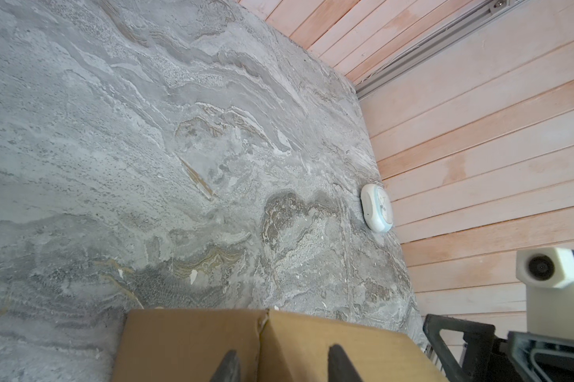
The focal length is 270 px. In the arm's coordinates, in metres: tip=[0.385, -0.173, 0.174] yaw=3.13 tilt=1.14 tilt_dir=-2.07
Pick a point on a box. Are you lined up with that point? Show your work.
Box: pixel (174, 348)
Spot straight below the gripper: (272, 363)
Error right in the image: about -0.001 m
Error up in the image: about 0.006 m
Image right, in the arm's axes = (cos(yaw), sin(yaw)) = (cos(3.13), sin(3.13)) = (-1.000, 0.012)
Image up, in the arm's axes = (-sin(yaw), cos(yaw)) = (-0.012, -1.000)
Move = error right * image right + error up * image up = -0.001 * (-1.000, 0.012) + 0.006 * (-0.012, -1.000) = (0.001, -0.006) m
New position = tip + move = (0.385, -0.173) + (0.001, -0.006) = (0.386, -0.179) m
Distance to move = sqrt(0.001^2 + (-0.006)^2) = 0.006 m
Lined up (within 0.02 m)? 0.006 < 0.02, so yes
